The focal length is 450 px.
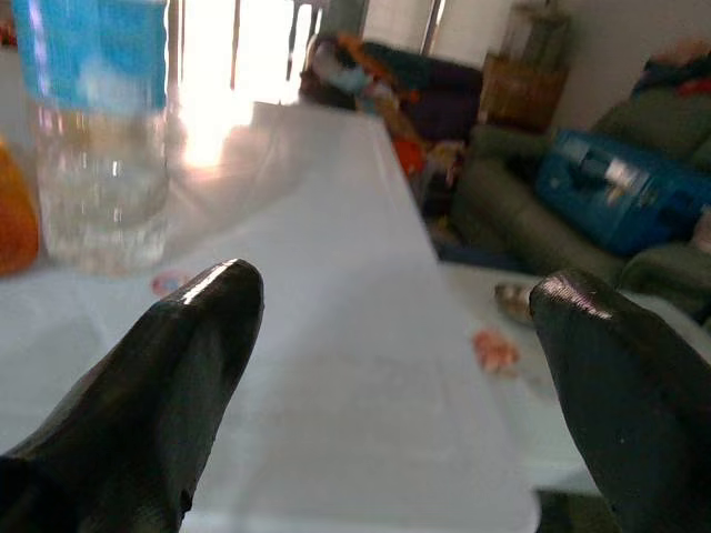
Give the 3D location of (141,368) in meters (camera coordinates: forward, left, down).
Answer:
(0.061, 0.029, 0.014)

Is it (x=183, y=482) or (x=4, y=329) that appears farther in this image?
(x=4, y=329)

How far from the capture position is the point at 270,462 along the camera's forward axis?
0.557 ft

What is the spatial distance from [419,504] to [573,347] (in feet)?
0.39

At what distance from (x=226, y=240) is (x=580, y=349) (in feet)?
0.89

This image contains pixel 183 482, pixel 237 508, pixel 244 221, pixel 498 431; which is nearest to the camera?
pixel 183 482

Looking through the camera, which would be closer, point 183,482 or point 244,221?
point 183,482

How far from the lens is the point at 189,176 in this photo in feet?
1.34

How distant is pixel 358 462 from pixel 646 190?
51.73 inches

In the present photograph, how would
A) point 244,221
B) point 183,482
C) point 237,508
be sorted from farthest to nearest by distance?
point 244,221 > point 237,508 > point 183,482

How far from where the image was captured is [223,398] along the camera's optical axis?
0.08 metres

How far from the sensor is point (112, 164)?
9.00 inches

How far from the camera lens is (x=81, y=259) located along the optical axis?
0.24 m

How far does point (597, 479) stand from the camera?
0.08m

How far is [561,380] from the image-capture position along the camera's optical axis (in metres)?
0.09

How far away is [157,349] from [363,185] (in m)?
0.44

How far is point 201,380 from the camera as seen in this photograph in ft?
0.23

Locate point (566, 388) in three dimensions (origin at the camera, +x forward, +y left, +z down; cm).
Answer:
(8.7, -4.1, 2.4)

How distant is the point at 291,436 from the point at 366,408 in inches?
1.54

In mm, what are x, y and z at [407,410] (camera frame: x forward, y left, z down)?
(212, -24, 70)

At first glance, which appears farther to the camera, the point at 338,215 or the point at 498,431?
the point at 338,215

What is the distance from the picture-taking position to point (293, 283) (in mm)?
287
